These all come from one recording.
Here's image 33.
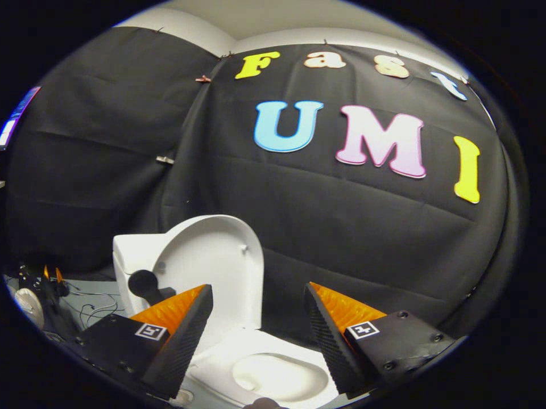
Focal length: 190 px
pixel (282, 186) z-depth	76.2cm
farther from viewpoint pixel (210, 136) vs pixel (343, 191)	pixel (210, 136)
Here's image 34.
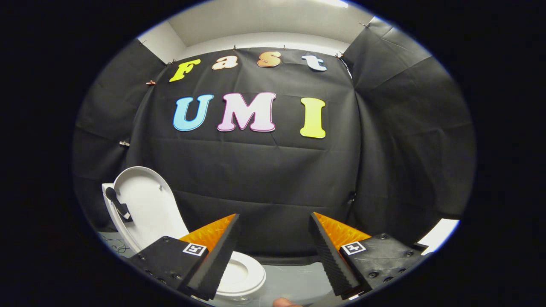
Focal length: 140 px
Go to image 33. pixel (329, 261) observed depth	62.6cm
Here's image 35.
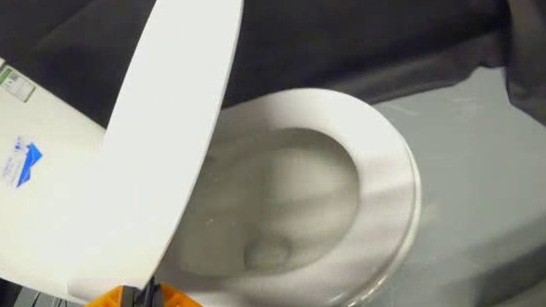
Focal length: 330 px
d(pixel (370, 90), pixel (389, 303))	51.5cm
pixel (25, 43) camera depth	57.8cm
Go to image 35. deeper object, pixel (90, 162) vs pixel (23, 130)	pixel (90, 162)
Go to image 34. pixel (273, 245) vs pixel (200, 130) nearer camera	pixel (273, 245)
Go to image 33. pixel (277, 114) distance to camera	83.8cm
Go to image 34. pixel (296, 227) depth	70.5cm
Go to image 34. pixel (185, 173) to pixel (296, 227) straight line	77.1cm
